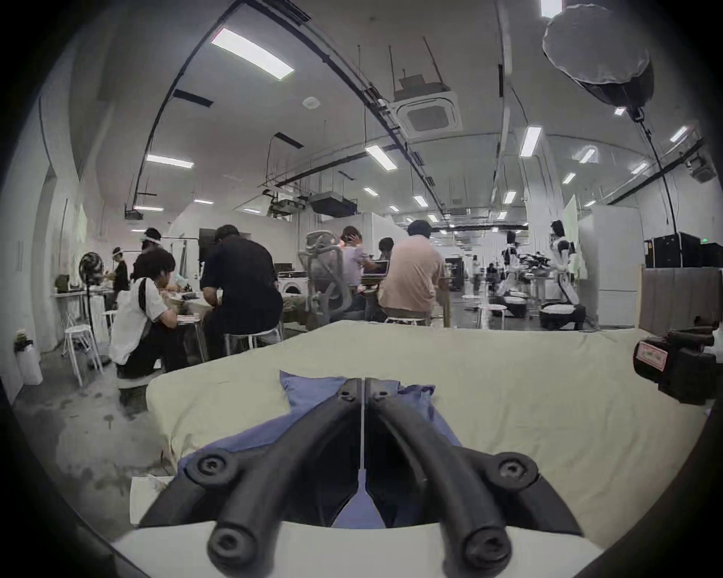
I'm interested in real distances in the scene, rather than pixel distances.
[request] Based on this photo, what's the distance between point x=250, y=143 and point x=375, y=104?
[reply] approx 423 cm
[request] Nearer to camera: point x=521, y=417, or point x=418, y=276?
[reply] I'd say point x=521, y=417.
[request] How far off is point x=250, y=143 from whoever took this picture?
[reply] That's 477 cm.
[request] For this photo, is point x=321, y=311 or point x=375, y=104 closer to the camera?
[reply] Point x=321, y=311, by the look of it.
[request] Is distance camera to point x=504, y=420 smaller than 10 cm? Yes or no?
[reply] No
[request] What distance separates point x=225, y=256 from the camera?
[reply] 112 cm, roughly.
